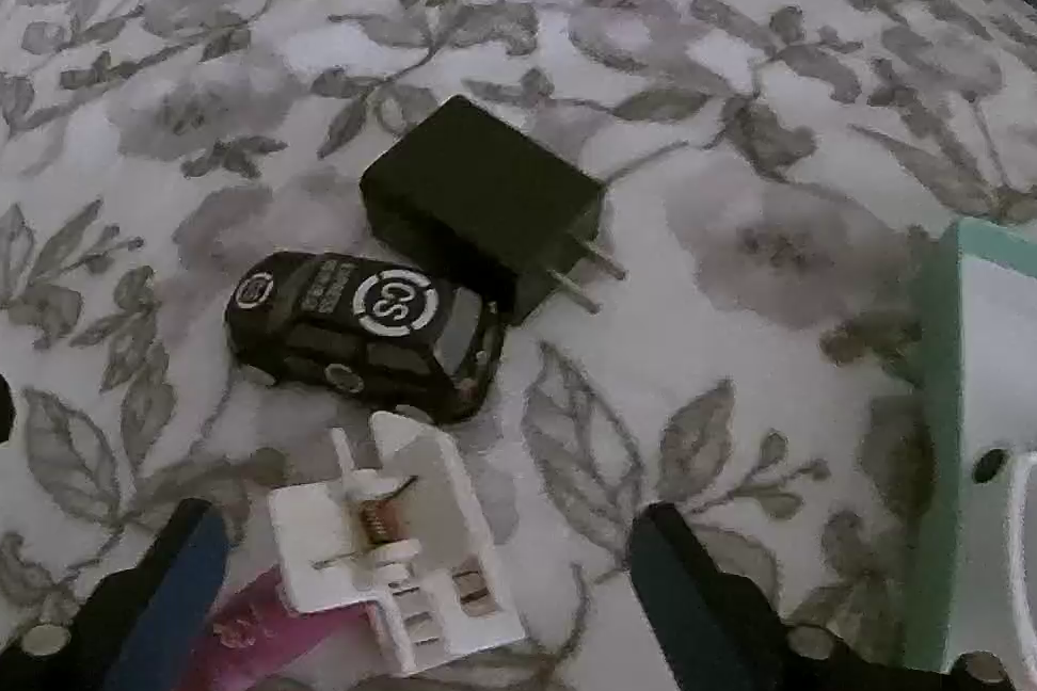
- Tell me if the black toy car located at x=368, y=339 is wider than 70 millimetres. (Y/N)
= N
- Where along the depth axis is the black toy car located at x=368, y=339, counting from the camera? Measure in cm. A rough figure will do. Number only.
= 14
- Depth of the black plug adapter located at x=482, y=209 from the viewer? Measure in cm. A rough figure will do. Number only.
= 16
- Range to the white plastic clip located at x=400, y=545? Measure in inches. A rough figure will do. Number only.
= 4
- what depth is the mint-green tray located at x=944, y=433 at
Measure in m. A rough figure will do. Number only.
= 0.12
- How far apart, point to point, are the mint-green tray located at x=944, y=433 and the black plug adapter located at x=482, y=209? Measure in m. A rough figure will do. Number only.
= 0.13
